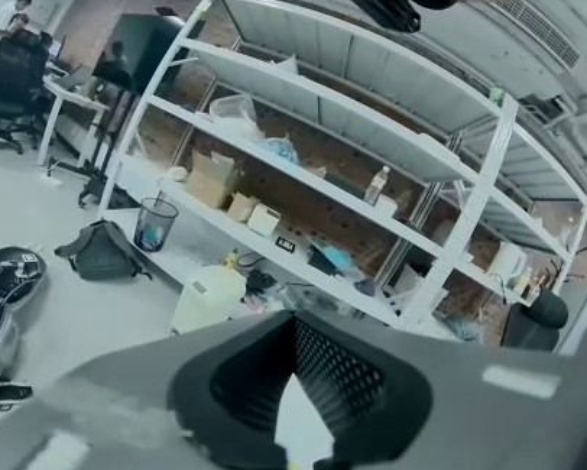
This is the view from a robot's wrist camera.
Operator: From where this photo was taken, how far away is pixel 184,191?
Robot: roughly 111.8 centimetres
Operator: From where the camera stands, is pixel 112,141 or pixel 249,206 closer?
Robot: pixel 249,206
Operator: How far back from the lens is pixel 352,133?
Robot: roughly 129.5 centimetres
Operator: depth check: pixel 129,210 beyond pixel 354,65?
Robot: yes
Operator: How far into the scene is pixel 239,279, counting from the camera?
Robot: roughly 106.3 centimetres
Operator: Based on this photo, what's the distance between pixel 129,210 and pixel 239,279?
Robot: roughly 103.4 centimetres
